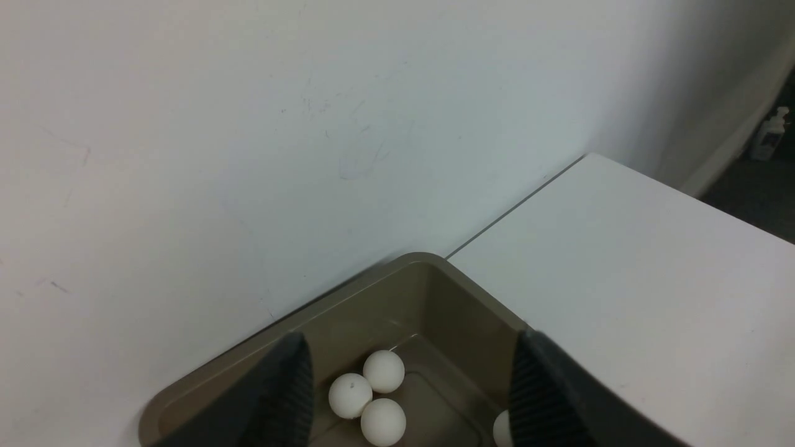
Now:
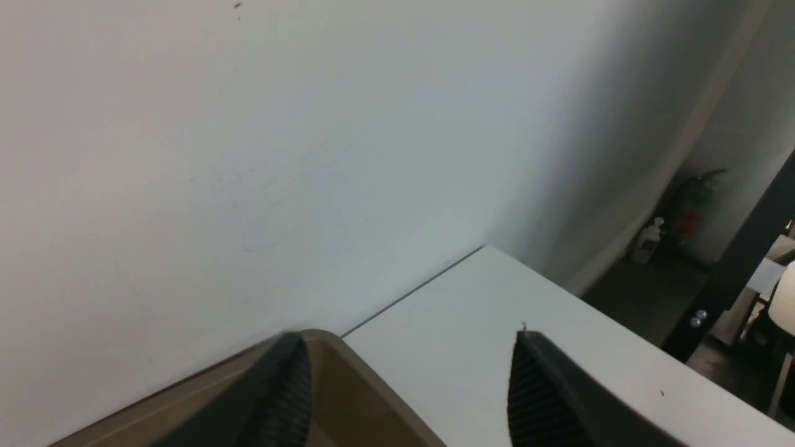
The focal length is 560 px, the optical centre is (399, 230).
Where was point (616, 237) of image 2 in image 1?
[734, 132]
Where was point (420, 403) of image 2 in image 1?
[531, 318]
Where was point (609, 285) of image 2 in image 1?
[729, 185]
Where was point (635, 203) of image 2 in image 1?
[756, 92]
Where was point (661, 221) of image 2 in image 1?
[785, 110]
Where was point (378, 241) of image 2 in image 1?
[474, 158]
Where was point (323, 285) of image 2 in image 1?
[422, 208]
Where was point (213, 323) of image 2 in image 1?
[322, 252]
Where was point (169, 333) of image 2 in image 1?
[283, 264]
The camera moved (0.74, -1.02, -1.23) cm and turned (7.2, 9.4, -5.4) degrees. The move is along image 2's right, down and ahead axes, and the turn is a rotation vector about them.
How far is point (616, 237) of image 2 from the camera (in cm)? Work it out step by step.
Match in image 1: (734, 132)
Lens distortion: small
With the camera's turn undone = (734, 132) rotated by (-7.2, -9.4, 5.4) degrees = (621, 233)
Parallax in x = 621 - 616 = 5 px, too small to triangulate
Depth by eye: about 195.7 cm
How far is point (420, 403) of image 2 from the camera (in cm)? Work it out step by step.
Match in image 1: (531, 318)
Lens distortion: small
With the camera's turn undone = (531, 318) rotated by (-7.2, -9.4, 5.4) degrees = (427, 397)
Parallax in x = 427 - 420 = 7 px, too small to triangulate
Depth by eye: about 64.7 cm
